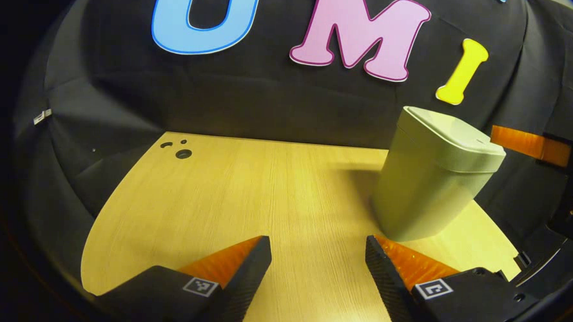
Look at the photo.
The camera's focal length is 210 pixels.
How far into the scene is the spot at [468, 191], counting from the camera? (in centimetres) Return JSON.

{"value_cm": 29.4}

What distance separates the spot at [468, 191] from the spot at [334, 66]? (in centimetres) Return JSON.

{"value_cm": 48.4}

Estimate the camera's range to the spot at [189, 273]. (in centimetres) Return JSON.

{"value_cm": 9.0}

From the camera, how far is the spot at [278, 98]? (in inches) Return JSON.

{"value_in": 22.7}

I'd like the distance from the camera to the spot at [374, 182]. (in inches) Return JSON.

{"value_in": 23.2}

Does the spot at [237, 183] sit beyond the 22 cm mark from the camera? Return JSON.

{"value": true}

